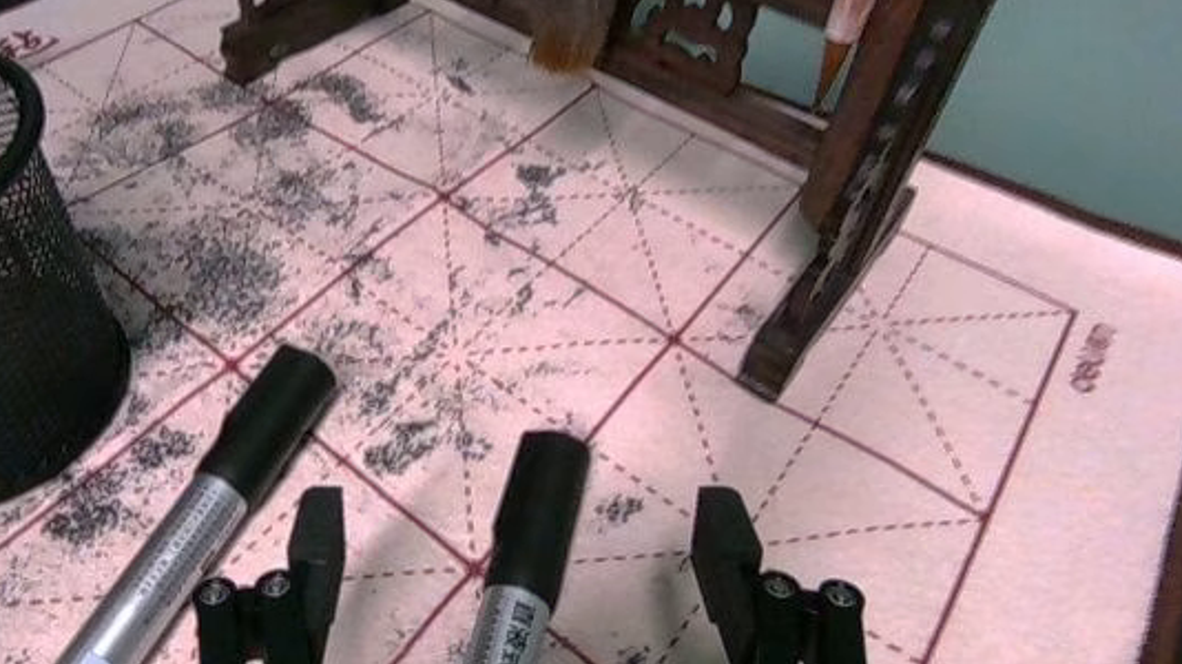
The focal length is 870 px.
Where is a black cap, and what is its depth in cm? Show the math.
Position in the image: (536, 516)
Edges: (520, 584), (556, 431)
Apparent size = √((556 - 520)² + (584 - 431)²) = 157 px
Physical size ≈ 4.1 cm
Depth = focal length × physical size / apparent size = 870 × 4.1 / 157 = 22.7 cm
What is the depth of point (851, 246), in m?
0.254
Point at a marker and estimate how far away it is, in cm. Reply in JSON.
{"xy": [280, 406], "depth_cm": 24.0}
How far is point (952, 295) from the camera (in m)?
0.294
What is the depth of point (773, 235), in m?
0.314
